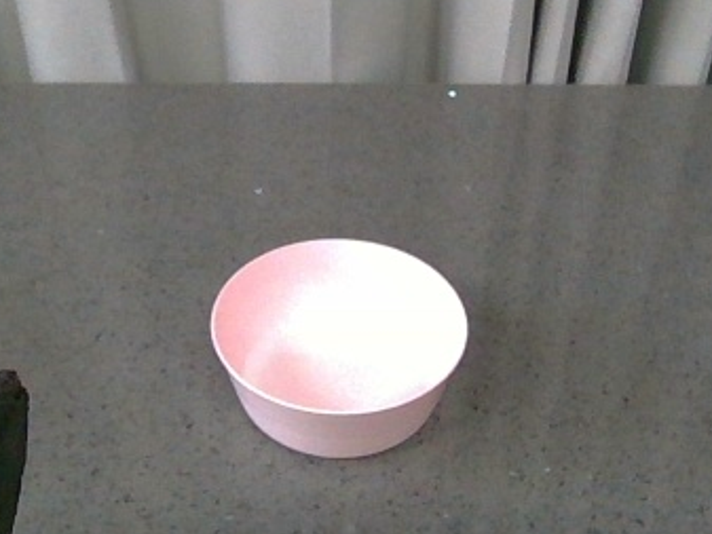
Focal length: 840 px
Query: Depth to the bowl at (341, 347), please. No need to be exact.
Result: It's roughly 452 mm from the lens.
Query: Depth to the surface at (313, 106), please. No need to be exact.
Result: It's roughly 679 mm from the lens.
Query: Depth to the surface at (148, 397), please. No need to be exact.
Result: It's roughly 415 mm from the lens.
